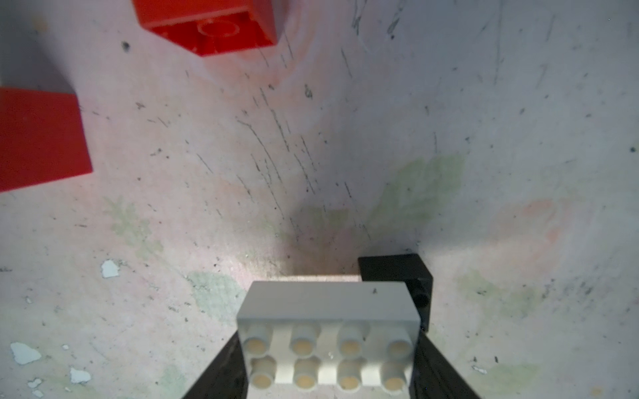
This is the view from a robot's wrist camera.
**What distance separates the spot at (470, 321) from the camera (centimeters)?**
13.1

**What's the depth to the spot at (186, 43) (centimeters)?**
7.7

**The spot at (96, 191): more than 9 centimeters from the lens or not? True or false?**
true

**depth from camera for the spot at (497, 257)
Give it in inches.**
4.6

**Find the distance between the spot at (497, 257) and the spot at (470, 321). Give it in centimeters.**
4.0

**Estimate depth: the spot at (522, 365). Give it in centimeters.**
14.1

